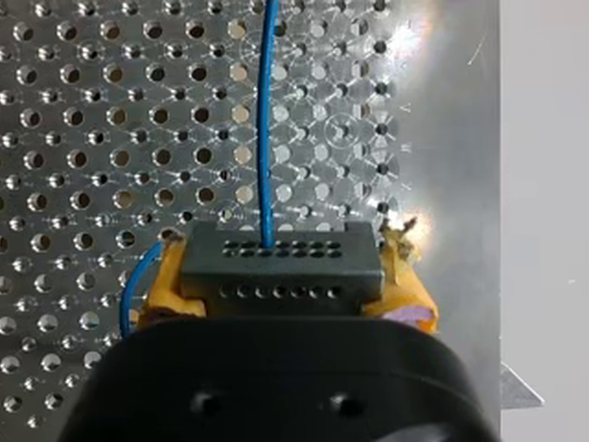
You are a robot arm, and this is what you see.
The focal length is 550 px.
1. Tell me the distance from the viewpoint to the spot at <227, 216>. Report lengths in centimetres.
I'd say 28.9 cm.
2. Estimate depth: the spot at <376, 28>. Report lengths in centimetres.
Somewhere near 29.4 cm.
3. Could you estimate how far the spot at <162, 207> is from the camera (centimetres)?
28.1 cm.
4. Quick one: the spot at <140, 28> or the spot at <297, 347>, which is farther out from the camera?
Probably the spot at <140, 28>.
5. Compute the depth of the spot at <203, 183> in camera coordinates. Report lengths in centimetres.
About 28.2 cm from the camera.
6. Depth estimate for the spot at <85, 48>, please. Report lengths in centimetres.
About 27.0 cm.
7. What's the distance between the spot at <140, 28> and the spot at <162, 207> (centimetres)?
approx 8.7 cm
